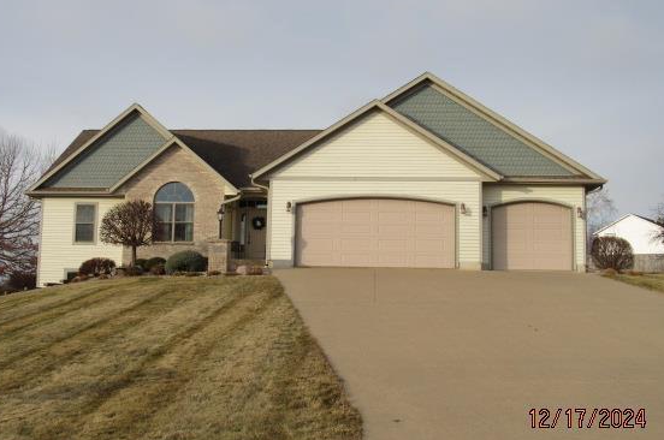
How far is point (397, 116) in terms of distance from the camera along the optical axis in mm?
19365

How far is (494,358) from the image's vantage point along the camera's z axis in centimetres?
881

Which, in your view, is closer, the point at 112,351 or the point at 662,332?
the point at 112,351

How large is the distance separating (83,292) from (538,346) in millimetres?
11169

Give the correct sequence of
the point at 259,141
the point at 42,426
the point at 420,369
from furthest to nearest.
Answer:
the point at 259,141 > the point at 420,369 > the point at 42,426

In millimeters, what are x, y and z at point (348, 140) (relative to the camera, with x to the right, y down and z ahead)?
(516, -2563, 19524)

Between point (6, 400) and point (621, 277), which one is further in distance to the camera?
point (621, 277)

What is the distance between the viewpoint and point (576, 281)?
1686 cm

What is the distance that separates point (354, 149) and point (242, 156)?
6.60 meters

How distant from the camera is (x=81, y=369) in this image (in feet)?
27.3

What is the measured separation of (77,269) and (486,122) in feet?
52.3

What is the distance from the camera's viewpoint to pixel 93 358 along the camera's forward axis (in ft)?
29.1

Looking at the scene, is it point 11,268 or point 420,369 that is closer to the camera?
point 420,369

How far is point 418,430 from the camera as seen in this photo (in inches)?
233

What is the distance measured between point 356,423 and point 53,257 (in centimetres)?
1964

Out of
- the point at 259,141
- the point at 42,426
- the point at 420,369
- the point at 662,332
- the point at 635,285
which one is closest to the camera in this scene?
the point at 42,426

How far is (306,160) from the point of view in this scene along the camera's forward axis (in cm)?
1953

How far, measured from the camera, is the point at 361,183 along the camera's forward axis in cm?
1932

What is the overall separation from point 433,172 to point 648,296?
7.19 meters

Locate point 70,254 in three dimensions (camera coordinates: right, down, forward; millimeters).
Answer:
(-9860, 1290, 22574)

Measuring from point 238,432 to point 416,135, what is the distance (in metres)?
15.0

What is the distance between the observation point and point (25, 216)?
29647 mm

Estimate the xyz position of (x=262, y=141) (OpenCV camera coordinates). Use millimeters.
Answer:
(-2957, -3366, 25903)
